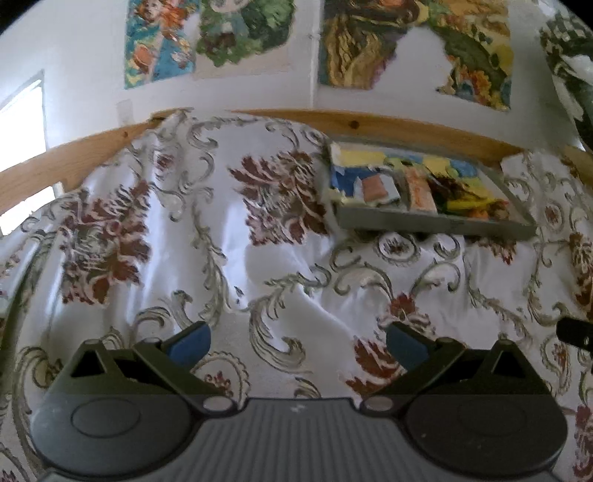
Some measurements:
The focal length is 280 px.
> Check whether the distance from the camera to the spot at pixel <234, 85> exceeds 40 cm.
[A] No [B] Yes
B
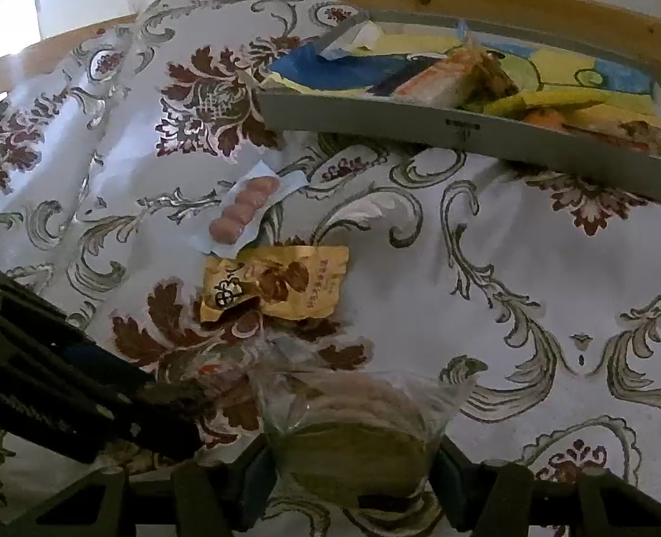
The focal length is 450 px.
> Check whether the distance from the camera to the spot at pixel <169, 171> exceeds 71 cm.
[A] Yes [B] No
B
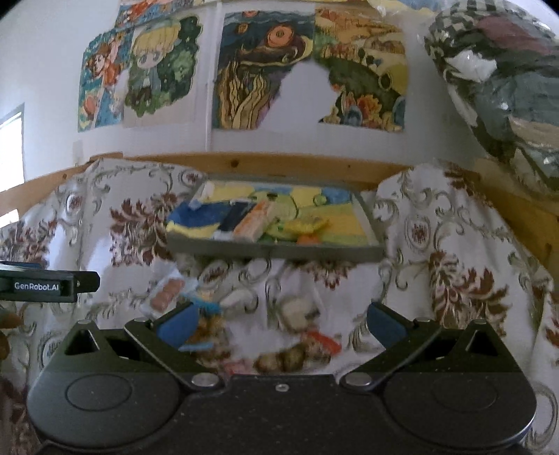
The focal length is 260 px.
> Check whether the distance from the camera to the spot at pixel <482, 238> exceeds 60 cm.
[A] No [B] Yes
A
